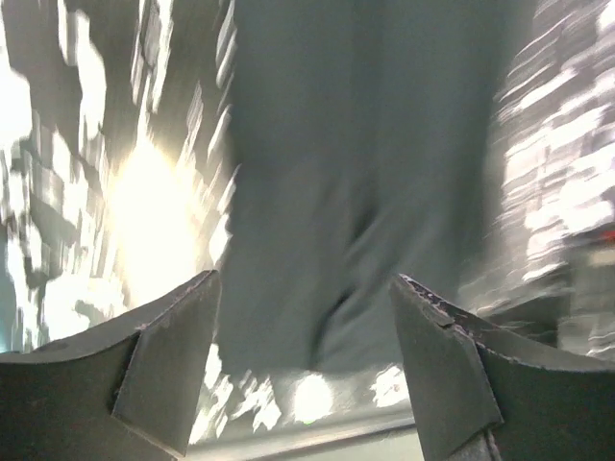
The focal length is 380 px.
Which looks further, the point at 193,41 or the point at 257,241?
the point at 257,241

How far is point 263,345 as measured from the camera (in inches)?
12.77

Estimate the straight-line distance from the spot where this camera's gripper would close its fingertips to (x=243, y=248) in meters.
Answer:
0.157

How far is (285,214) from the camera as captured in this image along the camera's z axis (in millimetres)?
298

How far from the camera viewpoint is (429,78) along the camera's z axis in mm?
292

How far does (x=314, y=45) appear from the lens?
0.269 meters

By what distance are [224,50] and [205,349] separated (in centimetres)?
21.2

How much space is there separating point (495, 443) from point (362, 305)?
0.266m

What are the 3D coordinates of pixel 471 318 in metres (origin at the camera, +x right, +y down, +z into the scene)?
(0.043, 0.022, 0.098)

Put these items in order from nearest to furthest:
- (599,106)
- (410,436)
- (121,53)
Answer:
(121,53), (599,106), (410,436)

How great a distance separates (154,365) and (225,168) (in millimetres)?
209

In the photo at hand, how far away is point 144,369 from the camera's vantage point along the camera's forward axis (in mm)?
83

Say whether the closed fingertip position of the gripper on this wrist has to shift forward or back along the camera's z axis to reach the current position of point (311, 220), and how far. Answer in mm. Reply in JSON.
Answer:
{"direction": "forward", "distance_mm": 154}

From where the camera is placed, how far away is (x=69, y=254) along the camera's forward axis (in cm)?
27.3

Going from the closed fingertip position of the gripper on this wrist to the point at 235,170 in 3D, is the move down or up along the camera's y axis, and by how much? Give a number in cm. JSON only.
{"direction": "up", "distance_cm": 6.7}

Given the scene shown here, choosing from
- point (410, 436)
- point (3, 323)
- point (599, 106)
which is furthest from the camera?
point (410, 436)

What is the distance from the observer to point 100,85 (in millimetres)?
248

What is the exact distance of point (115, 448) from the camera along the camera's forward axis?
0.074 m

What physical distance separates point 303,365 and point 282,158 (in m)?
0.184

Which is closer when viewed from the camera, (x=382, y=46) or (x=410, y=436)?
(x=382, y=46)

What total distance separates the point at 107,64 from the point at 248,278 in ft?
0.593

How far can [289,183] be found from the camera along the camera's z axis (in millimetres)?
292

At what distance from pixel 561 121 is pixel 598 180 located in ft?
0.243

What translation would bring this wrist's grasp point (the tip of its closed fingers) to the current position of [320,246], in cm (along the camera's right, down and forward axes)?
(1.1, -0.9, 16.1)

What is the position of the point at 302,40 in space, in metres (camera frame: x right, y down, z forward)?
(-0.005, -0.138, 0.266)

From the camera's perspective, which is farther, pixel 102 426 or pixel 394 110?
pixel 394 110

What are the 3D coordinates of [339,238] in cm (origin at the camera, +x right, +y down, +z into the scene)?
(2.5, 0.4, 31.2)
